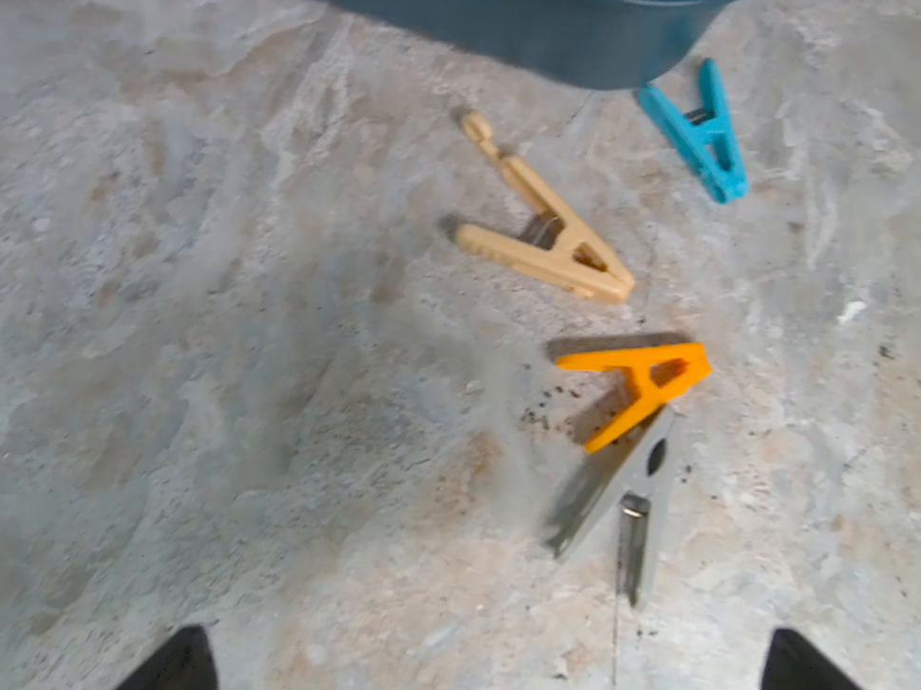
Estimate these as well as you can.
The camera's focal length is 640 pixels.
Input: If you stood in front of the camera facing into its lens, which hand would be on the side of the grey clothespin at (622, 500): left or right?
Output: Left.
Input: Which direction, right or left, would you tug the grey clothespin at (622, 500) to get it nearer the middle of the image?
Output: Left.
